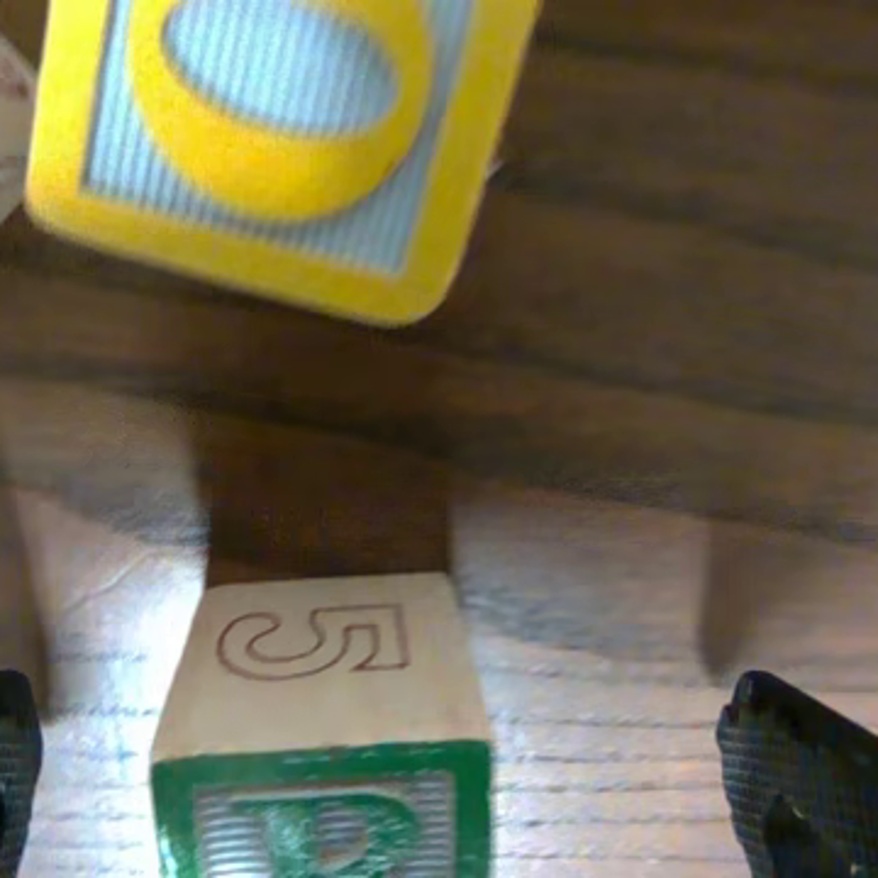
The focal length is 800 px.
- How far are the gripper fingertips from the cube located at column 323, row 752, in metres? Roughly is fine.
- About 0.03 metres.
